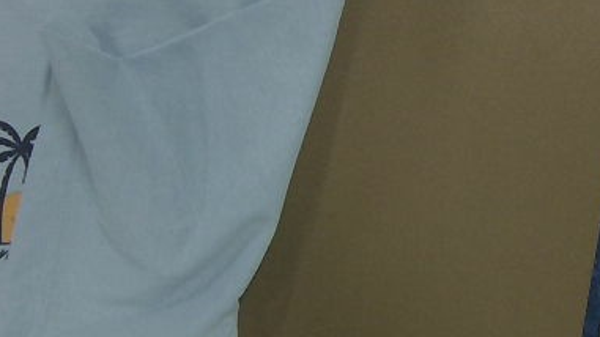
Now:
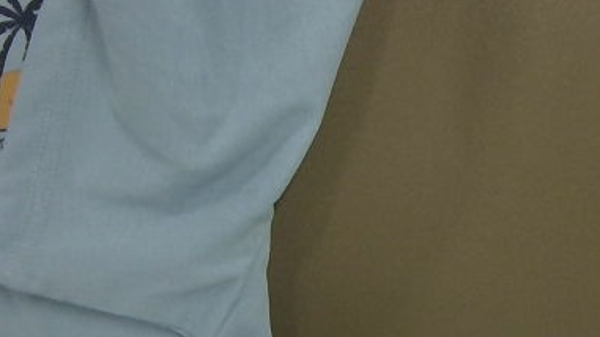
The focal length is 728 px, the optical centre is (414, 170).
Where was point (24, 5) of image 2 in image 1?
[22, 136]
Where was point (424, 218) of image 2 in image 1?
[369, 303]
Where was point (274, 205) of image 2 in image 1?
[239, 300]
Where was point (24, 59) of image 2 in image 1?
[23, 182]
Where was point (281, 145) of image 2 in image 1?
[243, 248]
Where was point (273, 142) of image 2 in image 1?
[236, 246]
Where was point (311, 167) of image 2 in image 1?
[270, 264]
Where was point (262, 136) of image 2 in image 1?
[227, 241]
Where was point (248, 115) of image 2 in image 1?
[214, 224]
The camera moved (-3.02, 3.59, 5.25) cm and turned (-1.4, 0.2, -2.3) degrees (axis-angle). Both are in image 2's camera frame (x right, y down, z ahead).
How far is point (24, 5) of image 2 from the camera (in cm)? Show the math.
In image 1: (22, 136)
Lens distortion: small
Corrected for the turn = (22, 136) rotated by (1.4, -0.2, 2.3) degrees = (20, 102)
Shift in y = 102 - 5 = 97 px
Pixels from centre = 102 - 170 = -68 px
Depth = (focal length * move down - pixels from centre * move ahead) / shift = (728 * 3.59 - (-68) * 5.25) / 97 = (2613.52 - (-357)) / 97 = 2970.52 / 97 = 30.6 cm
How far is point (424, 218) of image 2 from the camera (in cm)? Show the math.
In image 1: (369, 303)
Lens distortion: small
Corrected for the turn = (369, 303) rotated by (1.4, -0.2, 2.3) degrees = (362, 283)
Shift in y = 283 - 218 = 65 px
Pixels from centre = 283 - 170 = 113 px
Depth = (focal length * move down - pixels from centre * move ahead) / shift = (728 * 3.59 - 113 * 5.25) / 65 = (2613.52 - 593.25) / 65 = 2020.27 / 65 = 31.1 cm
